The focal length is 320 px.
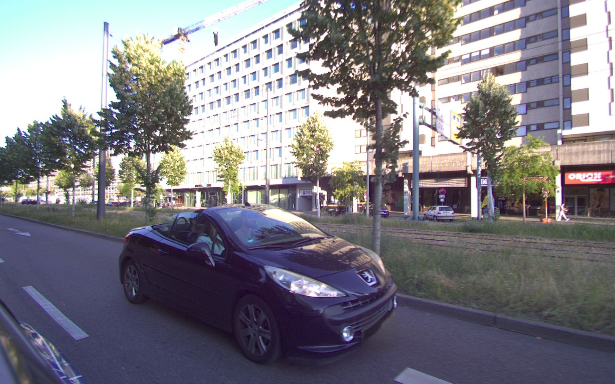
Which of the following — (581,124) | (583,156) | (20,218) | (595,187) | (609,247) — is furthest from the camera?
(581,124)

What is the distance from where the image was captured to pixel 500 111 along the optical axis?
47.1 feet

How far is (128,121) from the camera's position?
11.6m

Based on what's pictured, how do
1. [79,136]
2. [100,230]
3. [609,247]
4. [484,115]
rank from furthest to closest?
[79,136]
[484,115]
[100,230]
[609,247]

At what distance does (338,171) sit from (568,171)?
71.0 ft

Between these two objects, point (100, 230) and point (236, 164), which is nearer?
point (100, 230)

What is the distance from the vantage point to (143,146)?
1244 cm

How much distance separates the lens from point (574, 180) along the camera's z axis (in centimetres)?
2865

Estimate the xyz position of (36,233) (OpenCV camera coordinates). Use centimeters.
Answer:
(-1168, 179, 1399)

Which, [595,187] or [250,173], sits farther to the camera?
[250,173]

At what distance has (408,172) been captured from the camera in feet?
122

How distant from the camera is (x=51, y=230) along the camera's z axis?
15.2m

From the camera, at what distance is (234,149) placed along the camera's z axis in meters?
27.7

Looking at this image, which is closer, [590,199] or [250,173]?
[590,199]

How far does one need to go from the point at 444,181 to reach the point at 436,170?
2224 millimetres

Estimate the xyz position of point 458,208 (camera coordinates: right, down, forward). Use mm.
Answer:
(19611, 2155, 40348)

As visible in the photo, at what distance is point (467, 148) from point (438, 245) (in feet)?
28.1

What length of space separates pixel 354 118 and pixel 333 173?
96.4 feet

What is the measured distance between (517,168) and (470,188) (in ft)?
45.6

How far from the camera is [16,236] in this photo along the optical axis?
42.5ft

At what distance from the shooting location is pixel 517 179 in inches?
992

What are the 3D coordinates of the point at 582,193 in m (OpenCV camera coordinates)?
(30.69, 0.22, 35.08)

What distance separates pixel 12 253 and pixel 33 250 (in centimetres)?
61
